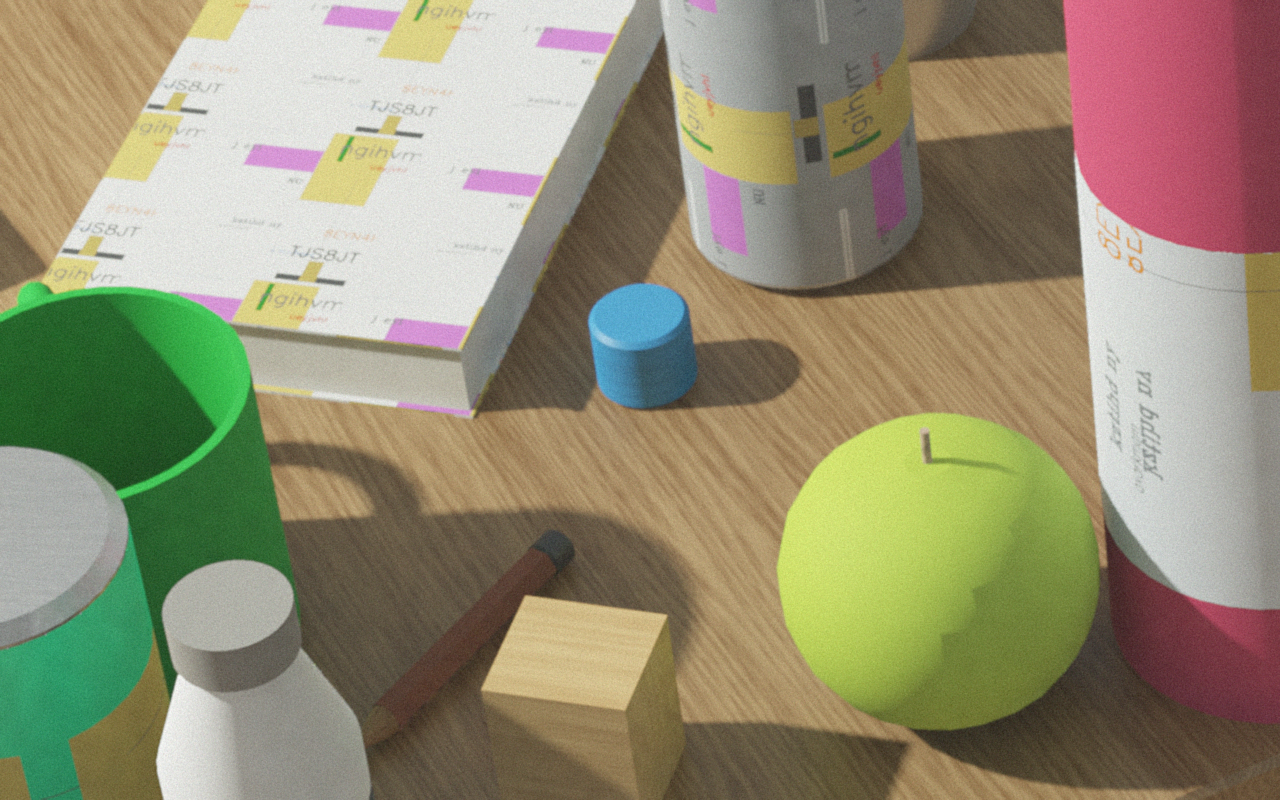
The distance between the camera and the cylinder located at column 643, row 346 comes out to one hundred fifty-two centimetres.
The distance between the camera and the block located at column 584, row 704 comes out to one hundred thirty-eight centimetres.
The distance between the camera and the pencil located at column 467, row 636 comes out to one hundred forty-six centimetres.
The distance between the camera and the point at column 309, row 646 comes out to one hundred forty-seven centimetres.
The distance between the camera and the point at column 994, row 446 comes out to one hundred thirty-nine centimetres.
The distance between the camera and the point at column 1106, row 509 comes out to one hundred forty-one centimetres.
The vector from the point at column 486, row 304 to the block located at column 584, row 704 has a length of nineteen centimetres.
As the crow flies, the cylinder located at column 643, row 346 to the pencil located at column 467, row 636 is eleven centimetres.
